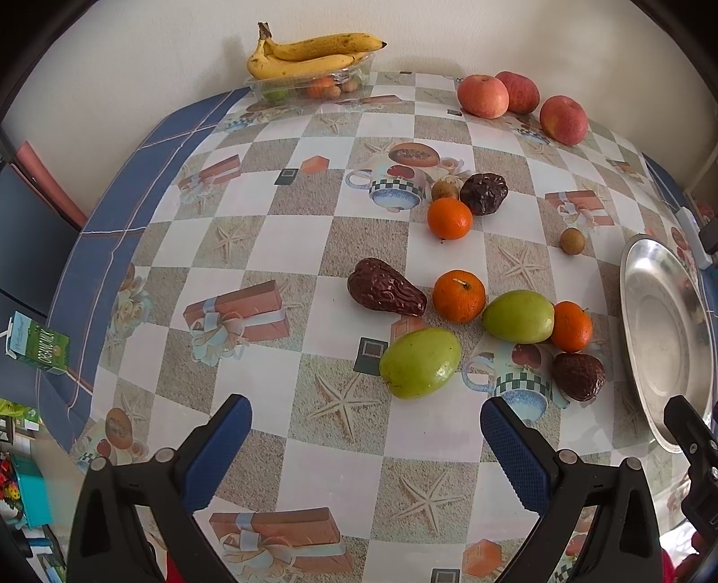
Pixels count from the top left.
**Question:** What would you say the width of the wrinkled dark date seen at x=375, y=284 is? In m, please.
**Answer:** 0.03 metres

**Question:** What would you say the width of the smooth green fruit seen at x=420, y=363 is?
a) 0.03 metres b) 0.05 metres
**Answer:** b)

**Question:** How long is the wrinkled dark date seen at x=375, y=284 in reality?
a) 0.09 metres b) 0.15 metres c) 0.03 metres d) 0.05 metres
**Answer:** d)

